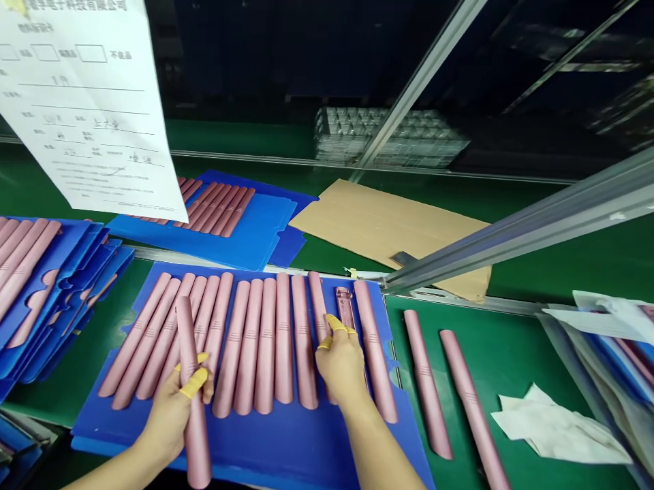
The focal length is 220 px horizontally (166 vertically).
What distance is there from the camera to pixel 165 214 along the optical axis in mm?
185

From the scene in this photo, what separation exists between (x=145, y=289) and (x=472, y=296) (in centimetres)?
74.7

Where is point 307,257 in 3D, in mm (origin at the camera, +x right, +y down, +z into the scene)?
(-51, 45, 598)

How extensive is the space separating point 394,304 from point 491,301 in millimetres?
224

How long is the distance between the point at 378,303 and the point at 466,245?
7.78 inches

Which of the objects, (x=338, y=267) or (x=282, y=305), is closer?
(x=282, y=305)

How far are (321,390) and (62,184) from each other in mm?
522

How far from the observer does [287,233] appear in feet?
2.061

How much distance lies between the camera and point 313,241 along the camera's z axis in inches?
25.09

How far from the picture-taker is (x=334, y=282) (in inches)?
19.69

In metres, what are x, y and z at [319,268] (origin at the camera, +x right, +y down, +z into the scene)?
(-0.020, 0.080, 0.589)

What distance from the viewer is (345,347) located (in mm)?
350

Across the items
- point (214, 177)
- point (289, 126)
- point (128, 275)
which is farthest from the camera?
point (289, 126)

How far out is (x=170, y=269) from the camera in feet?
1.280

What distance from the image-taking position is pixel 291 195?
0.728m

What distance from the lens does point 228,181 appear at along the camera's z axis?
692 millimetres

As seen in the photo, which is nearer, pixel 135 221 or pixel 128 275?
pixel 128 275

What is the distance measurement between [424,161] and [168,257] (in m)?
1.032

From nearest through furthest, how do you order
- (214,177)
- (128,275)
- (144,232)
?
(128,275), (144,232), (214,177)

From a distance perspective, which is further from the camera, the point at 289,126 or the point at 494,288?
the point at 289,126

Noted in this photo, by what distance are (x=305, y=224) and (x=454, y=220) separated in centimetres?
45.8

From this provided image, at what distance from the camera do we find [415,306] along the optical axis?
60.6 cm

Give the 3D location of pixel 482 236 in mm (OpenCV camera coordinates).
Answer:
(191, -17, 396)
